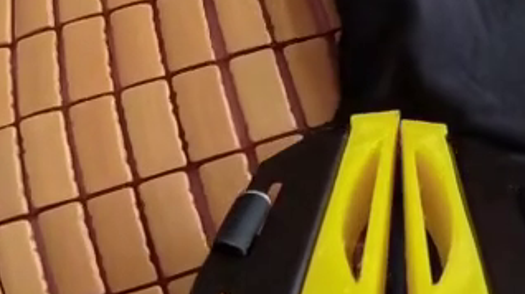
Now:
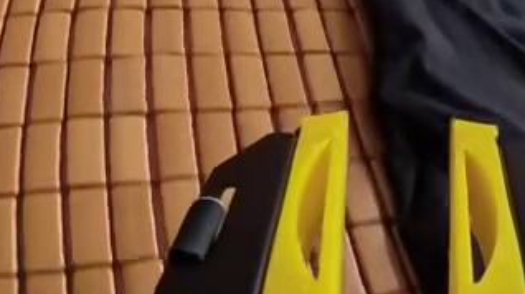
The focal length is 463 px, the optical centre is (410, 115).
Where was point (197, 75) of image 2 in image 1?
[80, 139]
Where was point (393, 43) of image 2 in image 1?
[364, 25]
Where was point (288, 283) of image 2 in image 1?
moved
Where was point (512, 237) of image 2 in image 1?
moved
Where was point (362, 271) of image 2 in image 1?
out of view
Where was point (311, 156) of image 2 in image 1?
moved
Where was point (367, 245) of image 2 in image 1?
out of view
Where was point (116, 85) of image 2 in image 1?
out of view
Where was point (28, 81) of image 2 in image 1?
out of view
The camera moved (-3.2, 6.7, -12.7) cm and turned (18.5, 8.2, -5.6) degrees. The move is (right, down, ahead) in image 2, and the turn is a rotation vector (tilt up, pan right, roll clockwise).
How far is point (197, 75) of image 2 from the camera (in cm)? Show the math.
Match in image 1: (80, 139)
Lens distortion: too large to triangulate
Depth by eye: about 25.8 cm
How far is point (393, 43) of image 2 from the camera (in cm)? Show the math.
Match in image 1: (364, 25)
Lens distortion: small
With the camera's turn undone = (364, 25) rotated by (-18.5, -8.2, 5.6) degrees = (298, 168)
Shift in y = 168 - 43 = 125 px
Pixels from centre = 168 - 115 = 53 px
Depth = (focal length * move down - pixels from centre * move ahead) / shift = (463 * 6.7 - 53 * (-12.7)) / 125 = (3102.1 - (-673.1)) / 125 = 3775.2 / 125 = 30.2 cm
